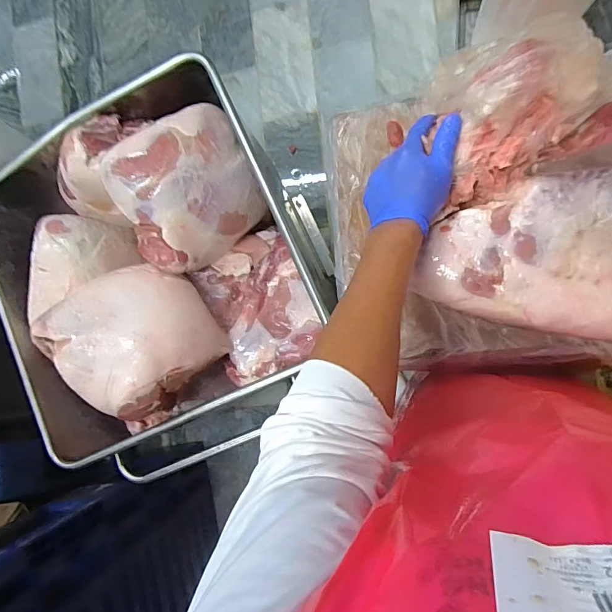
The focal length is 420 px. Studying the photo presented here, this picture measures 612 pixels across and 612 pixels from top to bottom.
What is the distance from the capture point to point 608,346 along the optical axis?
1.889 feet

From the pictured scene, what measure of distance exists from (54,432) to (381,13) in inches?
59.83

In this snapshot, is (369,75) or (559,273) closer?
(559,273)

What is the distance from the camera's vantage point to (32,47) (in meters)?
1.529

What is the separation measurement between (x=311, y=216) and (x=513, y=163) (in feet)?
2.477

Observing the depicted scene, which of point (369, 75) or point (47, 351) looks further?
point (369, 75)

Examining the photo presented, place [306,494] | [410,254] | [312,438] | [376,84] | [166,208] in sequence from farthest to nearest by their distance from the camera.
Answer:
[376,84], [166,208], [410,254], [312,438], [306,494]

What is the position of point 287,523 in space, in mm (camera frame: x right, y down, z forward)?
(-12, 136, 247)

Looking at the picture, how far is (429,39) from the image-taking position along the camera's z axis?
4.558 feet

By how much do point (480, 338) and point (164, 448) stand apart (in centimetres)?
131.2

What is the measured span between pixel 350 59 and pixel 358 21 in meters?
0.115

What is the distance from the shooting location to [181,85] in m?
0.951

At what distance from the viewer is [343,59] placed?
1.440 meters

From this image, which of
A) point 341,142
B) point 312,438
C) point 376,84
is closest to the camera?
point 312,438

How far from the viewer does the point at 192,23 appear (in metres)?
1.521

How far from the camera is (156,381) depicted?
2.426 feet

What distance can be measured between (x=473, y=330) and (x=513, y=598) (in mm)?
502

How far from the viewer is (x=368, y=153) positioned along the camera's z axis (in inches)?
26.79

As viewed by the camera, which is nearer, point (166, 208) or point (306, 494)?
point (306, 494)

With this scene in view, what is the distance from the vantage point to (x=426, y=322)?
2.102 ft

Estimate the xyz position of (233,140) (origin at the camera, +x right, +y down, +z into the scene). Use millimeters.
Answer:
(-138, -306, 813)

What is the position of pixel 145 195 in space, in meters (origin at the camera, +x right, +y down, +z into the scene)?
(-0.283, -0.189, 0.747)

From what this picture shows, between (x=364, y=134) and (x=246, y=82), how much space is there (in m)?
0.987
